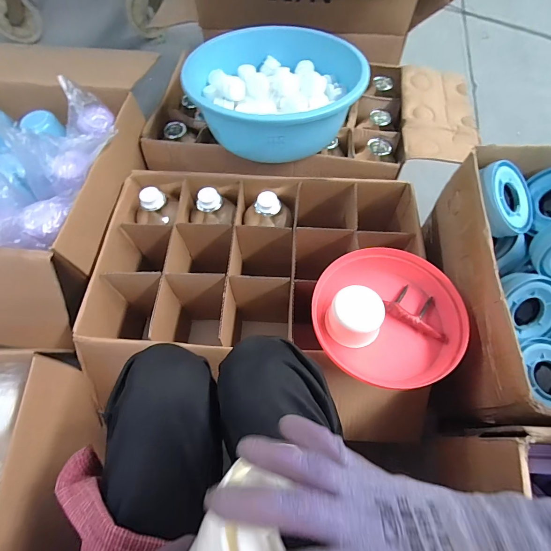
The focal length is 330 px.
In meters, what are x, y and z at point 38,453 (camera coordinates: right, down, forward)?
(-0.327, 0.245, 0.456)

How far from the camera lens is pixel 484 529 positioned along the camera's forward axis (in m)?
0.183

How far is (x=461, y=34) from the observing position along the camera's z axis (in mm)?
1309

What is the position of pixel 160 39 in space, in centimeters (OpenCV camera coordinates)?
(-45.0, -92.3, 129.7)

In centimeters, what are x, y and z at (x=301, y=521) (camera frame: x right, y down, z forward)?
(1.4, 13.3, 17.9)

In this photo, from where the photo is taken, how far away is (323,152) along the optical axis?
0.754m

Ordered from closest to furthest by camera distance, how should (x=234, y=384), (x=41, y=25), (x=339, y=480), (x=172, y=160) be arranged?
(x=339, y=480) → (x=234, y=384) → (x=172, y=160) → (x=41, y=25)

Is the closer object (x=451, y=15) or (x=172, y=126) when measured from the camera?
(x=172, y=126)

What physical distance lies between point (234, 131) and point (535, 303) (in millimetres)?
647

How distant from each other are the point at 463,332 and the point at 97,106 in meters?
0.821

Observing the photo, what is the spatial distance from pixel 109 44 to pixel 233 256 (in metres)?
1.313

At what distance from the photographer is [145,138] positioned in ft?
2.427

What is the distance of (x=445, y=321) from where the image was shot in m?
0.534

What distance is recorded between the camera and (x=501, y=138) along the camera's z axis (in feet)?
3.599

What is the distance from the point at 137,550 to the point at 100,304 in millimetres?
437

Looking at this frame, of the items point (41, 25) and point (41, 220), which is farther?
point (41, 25)

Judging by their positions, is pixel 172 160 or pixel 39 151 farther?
pixel 172 160

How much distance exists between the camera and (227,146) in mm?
702

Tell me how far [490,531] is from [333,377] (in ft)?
1.218

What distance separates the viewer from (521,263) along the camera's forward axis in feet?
1.997

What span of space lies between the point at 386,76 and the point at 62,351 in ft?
3.096

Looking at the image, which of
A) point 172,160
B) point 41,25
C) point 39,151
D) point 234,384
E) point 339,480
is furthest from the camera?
point 41,25

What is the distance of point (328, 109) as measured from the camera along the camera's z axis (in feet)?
2.095
